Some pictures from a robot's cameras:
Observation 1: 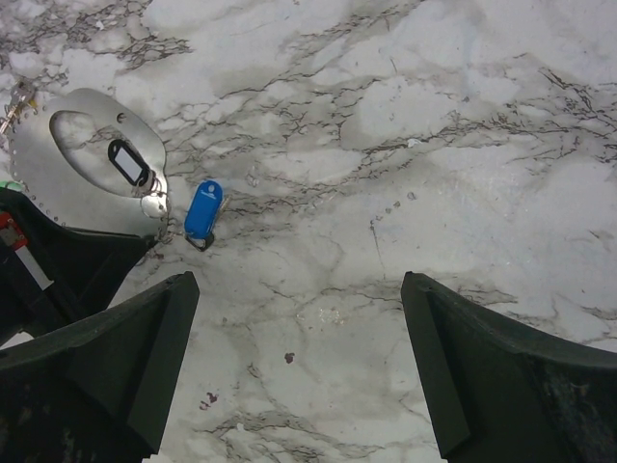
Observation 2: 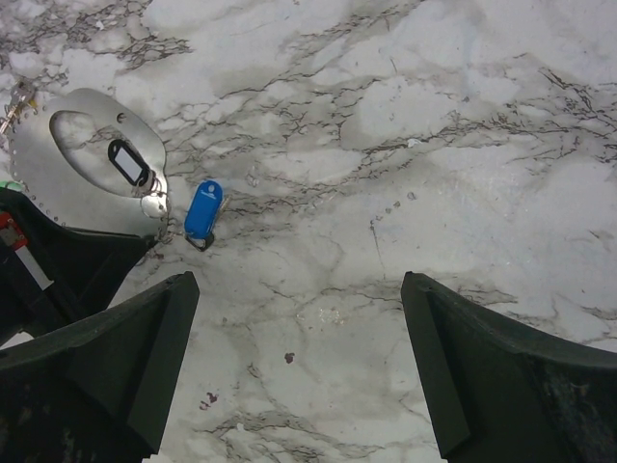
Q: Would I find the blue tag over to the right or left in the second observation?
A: Left.
